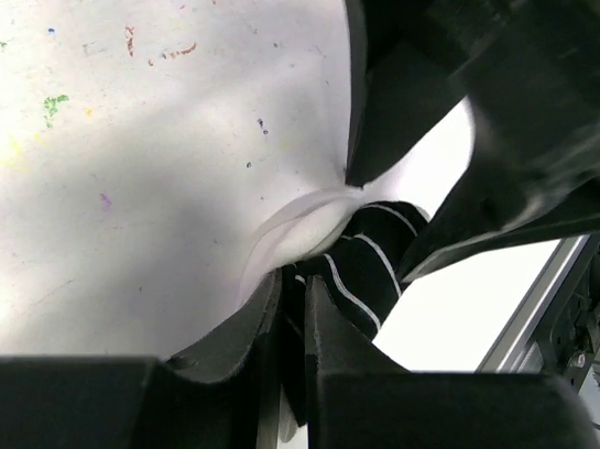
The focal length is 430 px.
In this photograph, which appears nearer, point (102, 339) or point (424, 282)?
point (102, 339)

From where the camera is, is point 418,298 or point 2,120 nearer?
point 2,120

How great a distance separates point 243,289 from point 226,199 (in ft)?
0.11

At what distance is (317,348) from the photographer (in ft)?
0.27

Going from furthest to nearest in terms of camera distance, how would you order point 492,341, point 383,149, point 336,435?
1. point 492,341
2. point 383,149
3. point 336,435

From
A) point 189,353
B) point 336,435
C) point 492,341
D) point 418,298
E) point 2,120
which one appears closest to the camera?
point 336,435

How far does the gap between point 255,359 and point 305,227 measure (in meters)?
0.09

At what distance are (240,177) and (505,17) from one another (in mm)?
115

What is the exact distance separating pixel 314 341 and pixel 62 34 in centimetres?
11.2

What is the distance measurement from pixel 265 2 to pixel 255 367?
143 millimetres

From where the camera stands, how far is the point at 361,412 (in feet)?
0.10

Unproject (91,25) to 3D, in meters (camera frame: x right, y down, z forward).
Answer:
(-0.062, -0.059, 0.130)

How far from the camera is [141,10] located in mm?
138

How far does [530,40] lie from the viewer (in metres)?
0.05

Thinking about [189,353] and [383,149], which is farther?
[383,149]

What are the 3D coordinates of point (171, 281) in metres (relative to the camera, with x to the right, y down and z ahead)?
(-0.042, 0.019, 0.143)

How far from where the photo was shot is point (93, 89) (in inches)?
5.11

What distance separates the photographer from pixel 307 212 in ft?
0.56

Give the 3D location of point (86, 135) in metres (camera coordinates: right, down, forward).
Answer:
(-0.063, -0.026, 0.129)

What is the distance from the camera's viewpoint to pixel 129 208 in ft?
0.44

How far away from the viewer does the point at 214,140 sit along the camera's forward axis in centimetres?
15.3

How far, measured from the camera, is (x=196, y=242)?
0.15m

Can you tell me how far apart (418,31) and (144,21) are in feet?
0.28
